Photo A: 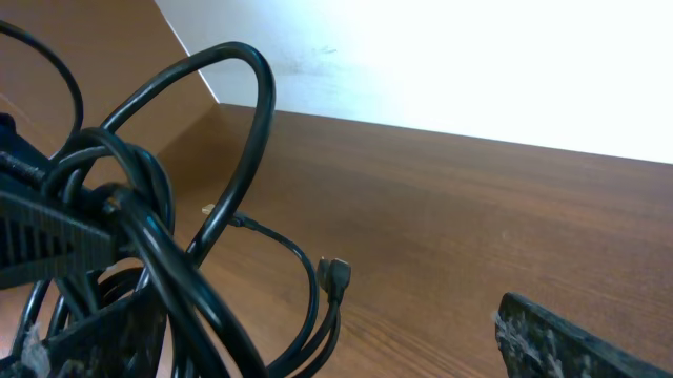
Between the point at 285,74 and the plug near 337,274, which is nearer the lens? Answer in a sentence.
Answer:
Of the point at 285,74 and the plug near 337,274, the one nearer the lens is the plug near 337,274.
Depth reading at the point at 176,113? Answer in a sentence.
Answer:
The distance between the lens and the point at 176,113 is 100.1 cm.
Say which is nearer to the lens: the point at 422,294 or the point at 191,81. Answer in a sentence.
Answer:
Of the two, the point at 422,294 and the point at 191,81, the one nearest the camera is the point at 422,294.
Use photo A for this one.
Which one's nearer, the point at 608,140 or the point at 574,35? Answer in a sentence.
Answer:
Out of the point at 608,140 and the point at 574,35, closest to the camera is the point at 574,35.
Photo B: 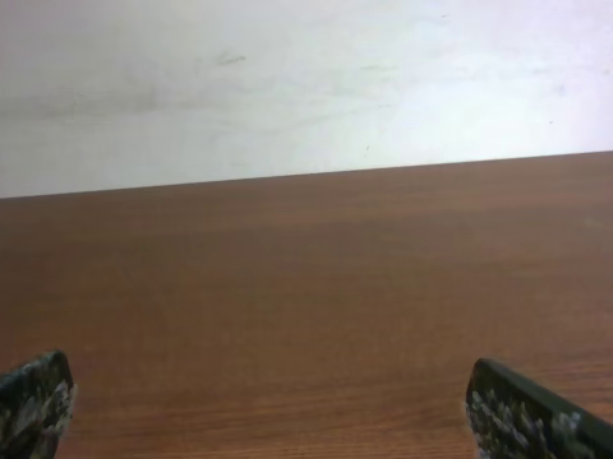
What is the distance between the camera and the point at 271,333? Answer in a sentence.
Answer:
The point at 271,333 appears at a camera distance of 34.7 cm.
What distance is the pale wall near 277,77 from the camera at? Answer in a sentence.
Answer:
The camera sees the pale wall near 277,77 at a depth of 56.0 cm.
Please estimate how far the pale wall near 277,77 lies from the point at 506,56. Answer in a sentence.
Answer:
The segment joining the pale wall near 277,77 and the point at 506,56 has a length of 30.8 cm.
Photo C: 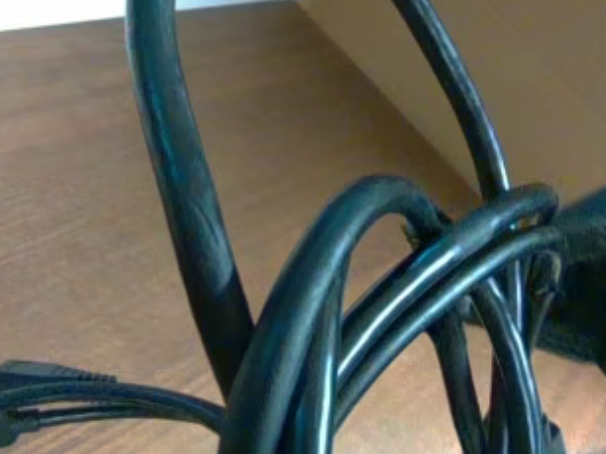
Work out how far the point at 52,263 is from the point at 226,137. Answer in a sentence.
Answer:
From the point at 52,263 to the point at 226,137 it is 27.4 cm.
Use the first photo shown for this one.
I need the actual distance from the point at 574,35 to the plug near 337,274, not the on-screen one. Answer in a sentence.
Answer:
The plug near 337,274 lies at a distance from the point at 574,35 of about 45.0 cm.
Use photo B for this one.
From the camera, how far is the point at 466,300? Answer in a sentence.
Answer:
Judging by eye, the point at 466,300 is 37.4 cm from the camera.
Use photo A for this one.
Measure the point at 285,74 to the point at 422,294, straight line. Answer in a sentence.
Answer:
Between the point at 285,74 and the point at 422,294, the distance is 59.3 cm.
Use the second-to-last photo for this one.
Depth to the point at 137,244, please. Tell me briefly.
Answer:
The depth of the point at 137,244 is 47.8 cm.
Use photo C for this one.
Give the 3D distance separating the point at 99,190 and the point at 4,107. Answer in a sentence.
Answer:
The real-world distance between the point at 99,190 and the point at 4,107 is approximately 12.0 cm.
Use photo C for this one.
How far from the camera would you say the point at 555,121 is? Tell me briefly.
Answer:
The depth of the point at 555,121 is 83.9 cm.
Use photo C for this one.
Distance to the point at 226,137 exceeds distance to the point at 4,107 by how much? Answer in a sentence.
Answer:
Along the viewing axis, the point at 226,137 lies beyond the point at 4,107 by 13.1 cm.
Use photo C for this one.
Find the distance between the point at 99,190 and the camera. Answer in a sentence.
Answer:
The camera is separated from the point at 99,190 by 59.4 cm.
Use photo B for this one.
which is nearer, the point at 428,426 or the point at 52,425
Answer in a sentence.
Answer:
The nearer to the camera, of the point at 428,426 and the point at 52,425, is the point at 52,425.
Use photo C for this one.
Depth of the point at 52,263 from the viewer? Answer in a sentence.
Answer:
In camera coordinates, the point at 52,263 has a depth of 52.3 cm.
